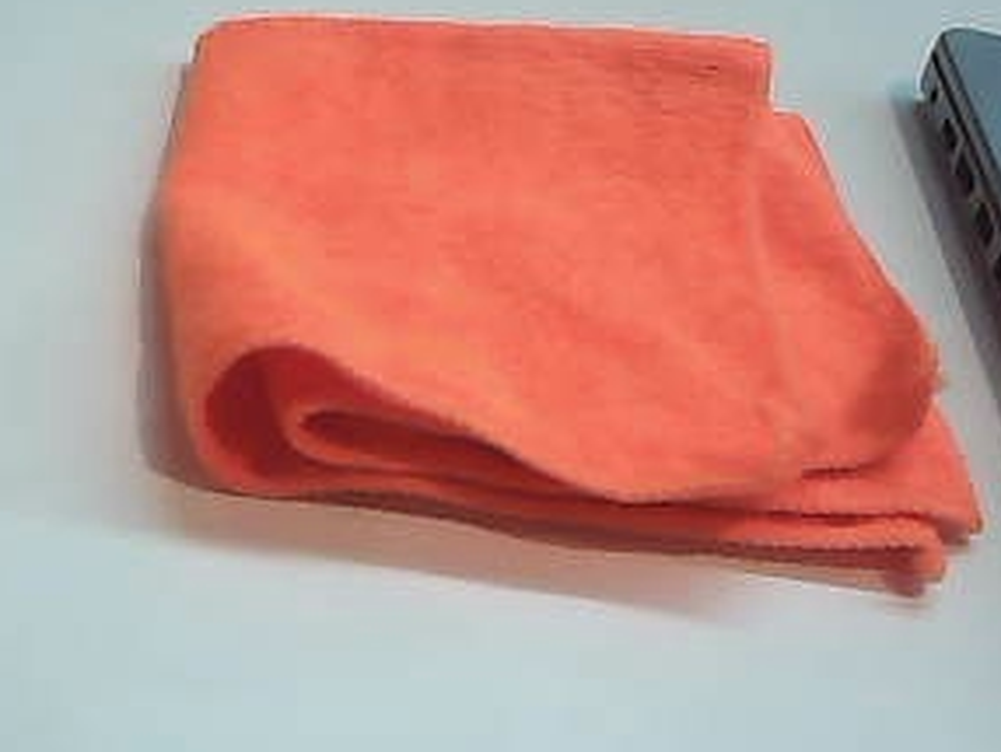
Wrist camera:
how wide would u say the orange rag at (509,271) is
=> About 16.1 cm, judging by the image.
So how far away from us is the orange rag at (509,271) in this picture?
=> I'd say 33.5 cm.
